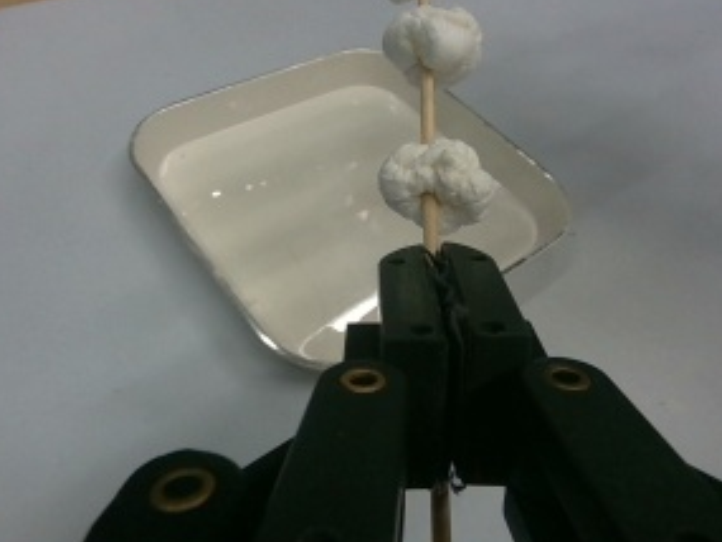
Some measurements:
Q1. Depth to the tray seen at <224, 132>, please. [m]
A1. 0.26m

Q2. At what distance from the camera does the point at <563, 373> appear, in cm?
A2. 7cm

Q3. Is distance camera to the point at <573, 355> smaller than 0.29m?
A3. yes

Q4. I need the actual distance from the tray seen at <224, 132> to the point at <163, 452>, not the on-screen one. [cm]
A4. 15cm

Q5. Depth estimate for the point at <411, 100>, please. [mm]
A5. 290mm

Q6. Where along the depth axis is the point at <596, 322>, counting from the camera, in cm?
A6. 22cm

